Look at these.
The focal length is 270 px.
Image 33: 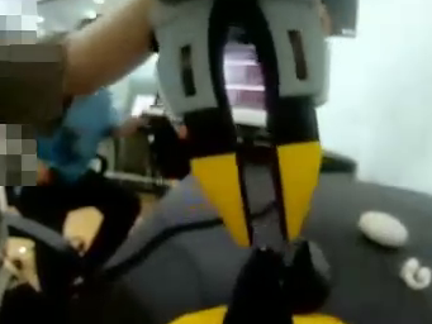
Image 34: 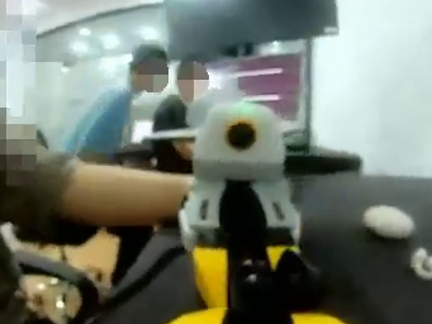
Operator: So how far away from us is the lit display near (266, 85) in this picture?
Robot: 76.9cm
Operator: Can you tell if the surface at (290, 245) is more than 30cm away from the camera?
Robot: no
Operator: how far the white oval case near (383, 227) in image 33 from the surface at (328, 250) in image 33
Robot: 7.2cm
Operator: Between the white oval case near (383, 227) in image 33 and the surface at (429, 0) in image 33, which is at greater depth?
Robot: the surface at (429, 0) in image 33
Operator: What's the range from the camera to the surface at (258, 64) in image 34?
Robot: 79.3cm
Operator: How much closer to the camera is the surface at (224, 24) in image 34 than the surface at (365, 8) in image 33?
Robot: 45.6cm
